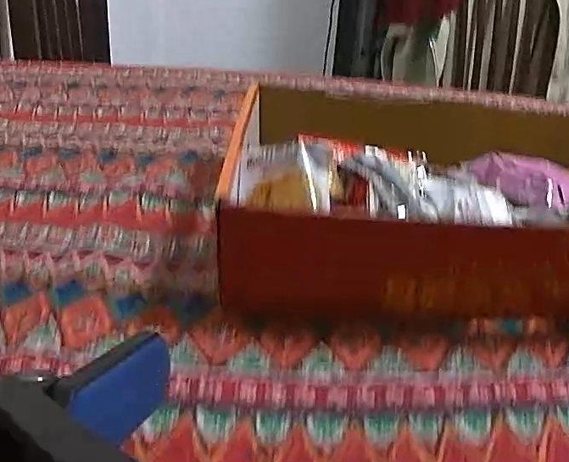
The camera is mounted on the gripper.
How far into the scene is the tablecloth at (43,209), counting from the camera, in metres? 0.446 m
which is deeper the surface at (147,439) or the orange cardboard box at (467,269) The orange cardboard box at (467,269)
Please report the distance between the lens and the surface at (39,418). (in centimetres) 8.5 cm
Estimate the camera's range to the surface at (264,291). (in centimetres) 34.0 cm
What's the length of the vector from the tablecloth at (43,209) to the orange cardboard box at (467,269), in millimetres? 301 mm
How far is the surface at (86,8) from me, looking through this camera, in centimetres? 119.3 cm
